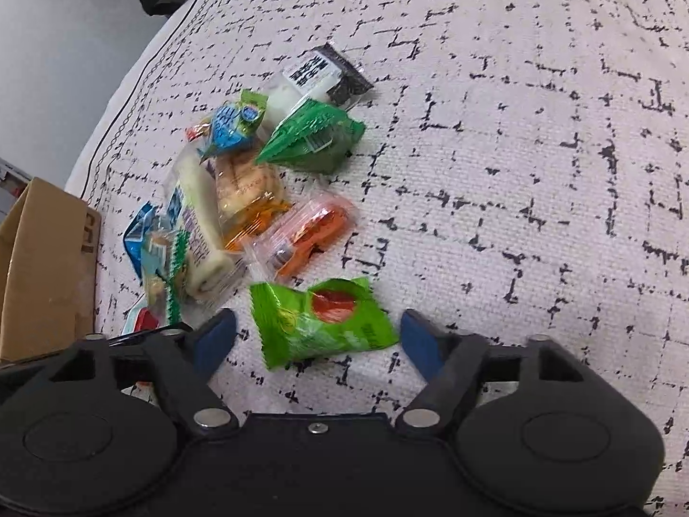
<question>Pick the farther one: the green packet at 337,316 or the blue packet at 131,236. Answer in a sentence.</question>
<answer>Of the green packet at 337,316 and the blue packet at 131,236, the one with the larger depth is the blue packet.</answer>
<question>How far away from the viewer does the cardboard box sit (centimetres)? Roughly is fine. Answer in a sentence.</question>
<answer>Measured from the camera, the cardboard box is 24 centimetres away.</answer>
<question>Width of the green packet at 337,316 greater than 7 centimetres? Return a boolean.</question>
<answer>false</answer>
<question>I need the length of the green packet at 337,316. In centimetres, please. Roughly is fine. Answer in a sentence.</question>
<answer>The length of the green packet at 337,316 is about 5 centimetres.</answer>
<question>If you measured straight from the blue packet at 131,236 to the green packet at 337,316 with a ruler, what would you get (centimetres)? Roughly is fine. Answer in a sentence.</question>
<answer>The Euclidean distance from the blue packet at 131,236 to the green packet at 337,316 measures 19 centimetres.</answer>
